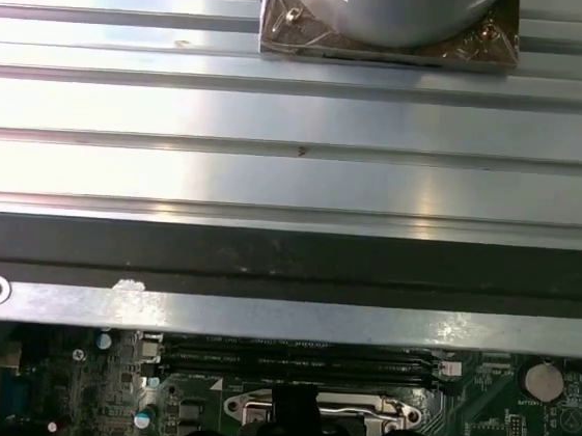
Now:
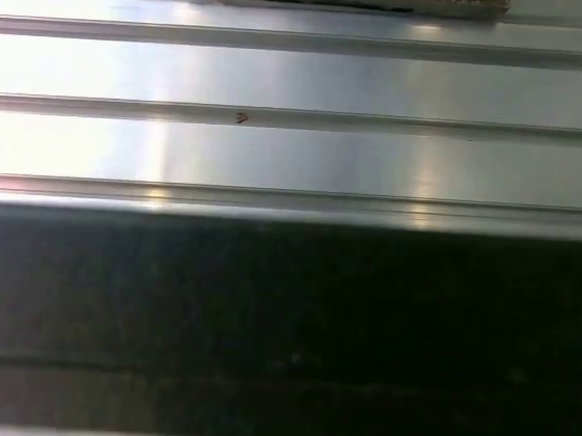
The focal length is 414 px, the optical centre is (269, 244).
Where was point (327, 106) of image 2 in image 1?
[375, 143]
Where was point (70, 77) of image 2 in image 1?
[166, 119]
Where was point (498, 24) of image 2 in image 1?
[509, 77]
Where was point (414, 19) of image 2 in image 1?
[443, 73]
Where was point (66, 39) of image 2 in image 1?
[163, 89]
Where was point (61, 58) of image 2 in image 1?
[159, 104]
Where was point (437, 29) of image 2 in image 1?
[461, 81]
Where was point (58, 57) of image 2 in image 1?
[157, 103]
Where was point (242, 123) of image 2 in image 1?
[302, 155]
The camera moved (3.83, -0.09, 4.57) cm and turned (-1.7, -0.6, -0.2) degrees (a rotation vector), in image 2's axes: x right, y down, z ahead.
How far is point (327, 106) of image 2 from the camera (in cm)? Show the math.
Match in image 1: (375, 143)
Lens distortion: small
Without the rotation = (375, 143) rotated by (1.7, 0.6, 0.2) degrees = (381, 130)
Shift in x = 381 - 327 = 54 px
Pixels from centre = 381 - 269 = 112 px
Depth = (focal length * move right - pixels from centre * move ahead) / shift = (414 * 3.83 - 112 * 4.57) / 54 = (1585.62 - 511.84) / 54 = 1073.78 / 54 = 19.9 cm
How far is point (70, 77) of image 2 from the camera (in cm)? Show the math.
Match in image 1: (166, 119)
Lens distortion: small
Without the rotation = (166, 119) rotated by (1.7, 0.6, 0.2) degrees = (170, 105)
Shift in x = 170 - 70 = 100 px
Pixels from centre = 170 - 269 = -99 px
Depth = (focal length * move right - pixels from centre * move ahead) / shift = (414 * 3.83 - (-99) * 4.57) / 100 = (1585.62 - (-452.43)) / 100 = 2038.05 / 100 = 20.4 cm
